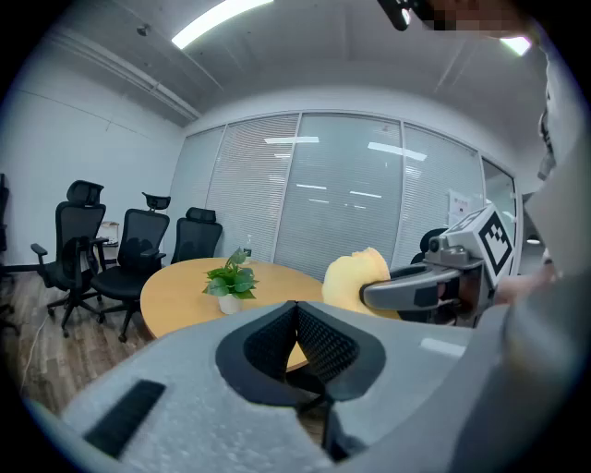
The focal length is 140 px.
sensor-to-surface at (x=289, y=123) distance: 5 feet
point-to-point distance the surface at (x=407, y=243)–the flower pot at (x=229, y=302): 5 feet
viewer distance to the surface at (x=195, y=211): 5 feet
